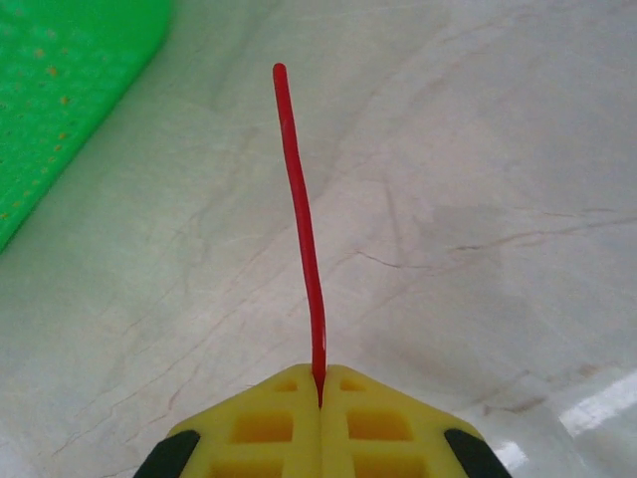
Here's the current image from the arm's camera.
Tell me which of the spot at pixel (x=479, y=203) and the spot at pixel (x=47, y=233) is more distant from the lens. Answer: The spot at pixel (x=47, y=233)
Any idea how far the spot at pixel (x=418, y=156) is from the spot at pixel (x=603, y=71)? Answer: 6.1 centimetres
Tell me the distance from the viewpoint to the spot at pixel (x=418, y=156). Answer: 13.9 centimetres
Depth to the spot at pixel (x=296, y=59), please. Answer: 15.4 centimetres
Pick the nearer of the spot at pixel (x=548, y=125) and the spot at pixel (x=86, y=115). Answer: The spot at pixel (x=548, y=125)
If I'm looking through this camera, how far away is the spot at pixel (x=603, y=71)? Answer: 12.1 centimetres
